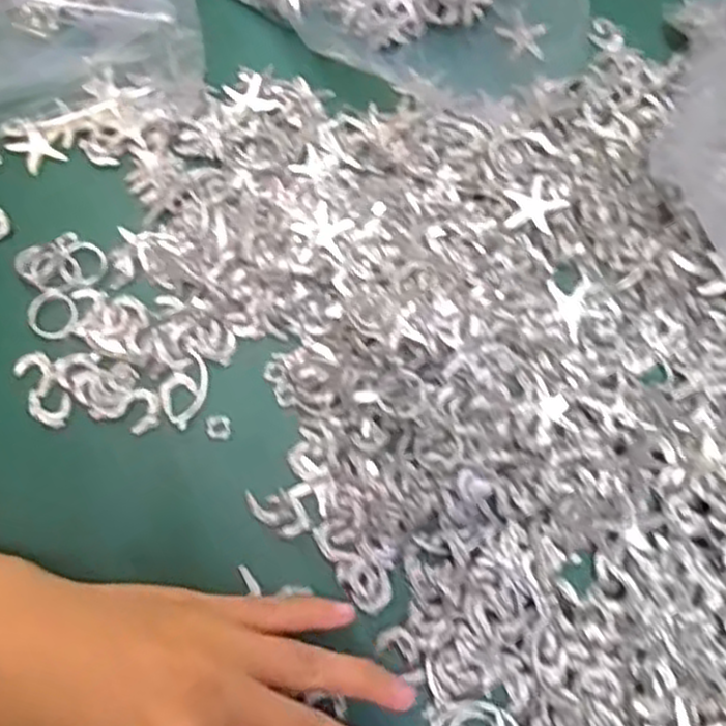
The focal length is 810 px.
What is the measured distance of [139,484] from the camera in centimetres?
34.9

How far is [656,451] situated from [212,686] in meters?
0.203

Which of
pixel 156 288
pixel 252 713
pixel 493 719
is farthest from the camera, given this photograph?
pixel 156 288

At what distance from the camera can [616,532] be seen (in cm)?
35.6

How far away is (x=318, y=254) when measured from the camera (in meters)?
0.367

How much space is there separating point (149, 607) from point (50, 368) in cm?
12.0

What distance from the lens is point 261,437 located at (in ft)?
1.183

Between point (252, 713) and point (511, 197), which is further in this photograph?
point (511, 197)

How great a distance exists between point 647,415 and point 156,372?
0.703 feet

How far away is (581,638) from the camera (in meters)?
0.341

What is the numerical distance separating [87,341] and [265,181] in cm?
11.3

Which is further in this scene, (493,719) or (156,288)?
(156,288)

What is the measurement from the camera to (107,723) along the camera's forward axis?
26.6cm

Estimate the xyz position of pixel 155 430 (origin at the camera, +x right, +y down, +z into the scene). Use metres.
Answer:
(-0.091, 0.029, 0.357)

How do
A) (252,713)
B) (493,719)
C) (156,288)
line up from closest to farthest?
1. (252,713)
2. (493,719)
3. (156,288)

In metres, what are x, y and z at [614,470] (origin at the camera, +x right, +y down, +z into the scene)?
(0.105, 0.044, 0.360)

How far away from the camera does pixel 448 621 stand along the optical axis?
34.4 cm

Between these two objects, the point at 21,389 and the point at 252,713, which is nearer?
the point at 252,713

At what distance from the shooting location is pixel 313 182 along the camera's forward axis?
38.7 cm

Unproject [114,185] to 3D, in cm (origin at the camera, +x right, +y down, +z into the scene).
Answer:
(-12.3, -8.7, 38.7)

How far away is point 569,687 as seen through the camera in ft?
1.110

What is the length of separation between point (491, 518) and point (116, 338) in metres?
0.182

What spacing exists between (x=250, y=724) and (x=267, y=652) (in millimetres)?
24
